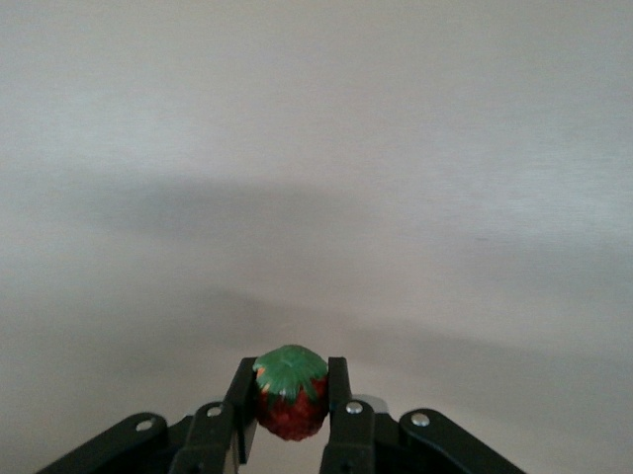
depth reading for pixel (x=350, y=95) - 8 inches
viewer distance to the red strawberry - 5 inches
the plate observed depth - plate not visible
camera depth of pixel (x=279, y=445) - 9 inches
